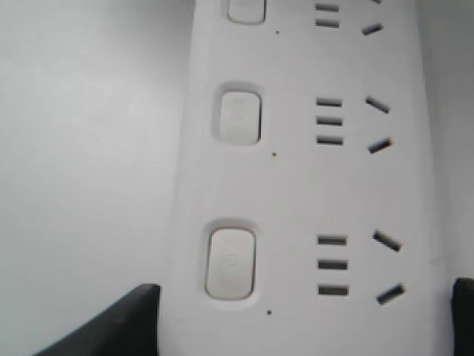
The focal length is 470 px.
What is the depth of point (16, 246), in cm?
13.5
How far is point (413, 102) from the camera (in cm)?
13.4
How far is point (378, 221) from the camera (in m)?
0.12
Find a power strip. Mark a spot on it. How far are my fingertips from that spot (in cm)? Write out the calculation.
Where the fingertips would meet: at (308, 334), depth ~ 12.0 cm
Power strip: at (306, 299), depth ~ 10.7 cm
Ahead = object depth - fingertip depth = 10.7 - 12.0 = -1.3 cm
Right of the fingertips ~ -0.1 cm
Down from the fingertips ~ -1.1 cm
Total distance = sqrt(ahead**2 + right**2 + down**2) = sqrt((-1.3)**2 + (-0.1)**2 + (-1.1)**2) = 1.7 cm
